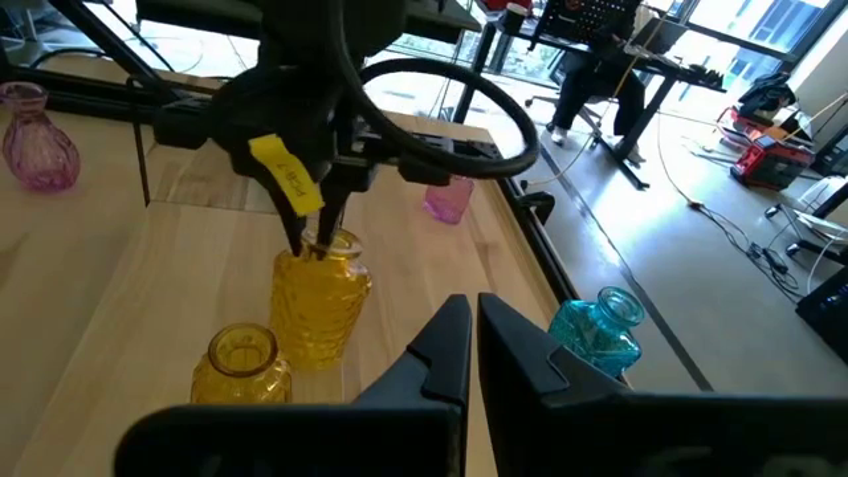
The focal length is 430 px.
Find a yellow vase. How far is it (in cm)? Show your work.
Location: (322, 285)
Opposite edges: (272, 296), (363, 302)
Apparent size = sqrt((363 - 272)^2 + (302 - 296)^2) = 91 px
True size: about 6.9 cm
Distance from the camera = focal length * true size / apparent size = 430 * 6.9 / 91 = 32.6 cm
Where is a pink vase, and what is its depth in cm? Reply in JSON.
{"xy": [40, 150], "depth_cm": 44.0}
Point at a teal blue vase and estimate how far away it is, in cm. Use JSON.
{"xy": [590, 325], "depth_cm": 42.5}
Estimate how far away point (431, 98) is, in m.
3.14
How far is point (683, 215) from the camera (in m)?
2.98
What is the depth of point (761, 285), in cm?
254.6
